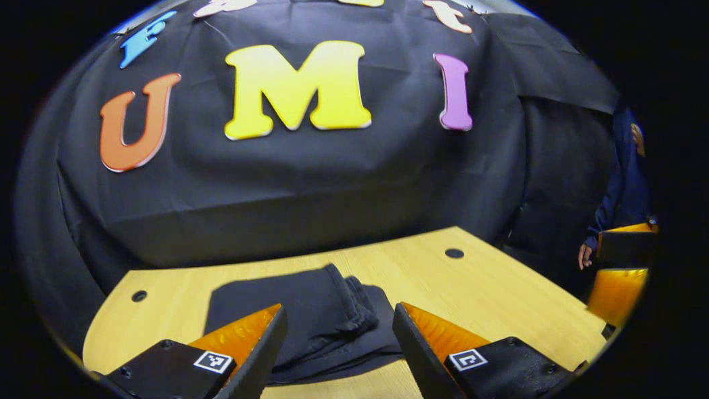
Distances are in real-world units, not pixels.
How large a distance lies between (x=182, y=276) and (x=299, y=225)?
0.36 meters

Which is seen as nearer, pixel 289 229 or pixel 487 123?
pixel 289 229

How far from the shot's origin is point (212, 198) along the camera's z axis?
45.0cm

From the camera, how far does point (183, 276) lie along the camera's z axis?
39.5cm

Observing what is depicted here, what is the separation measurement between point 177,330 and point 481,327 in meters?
0.56

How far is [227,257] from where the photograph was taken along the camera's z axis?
494 millimetres

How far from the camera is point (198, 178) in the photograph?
43.2cm

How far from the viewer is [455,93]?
55.6 centimetres

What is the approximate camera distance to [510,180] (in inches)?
26.90

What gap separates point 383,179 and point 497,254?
1.492 ft

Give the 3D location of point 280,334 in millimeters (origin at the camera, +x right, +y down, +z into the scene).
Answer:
(-46, 95, 105)

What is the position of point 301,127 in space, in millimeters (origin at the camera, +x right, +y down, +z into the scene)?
(-126, -201, 491)

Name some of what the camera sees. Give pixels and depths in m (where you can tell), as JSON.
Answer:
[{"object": "dark jeans", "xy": [310, 312]}, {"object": "ribbed cuffs", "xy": [354, 302]}, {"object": "wooden bench", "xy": [507, 292], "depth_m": 0.394}]

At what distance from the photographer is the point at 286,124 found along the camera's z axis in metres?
0.47

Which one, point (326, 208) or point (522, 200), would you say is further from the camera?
point (522, 200)

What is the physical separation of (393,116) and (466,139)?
28.0cm

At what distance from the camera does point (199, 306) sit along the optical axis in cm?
29.8
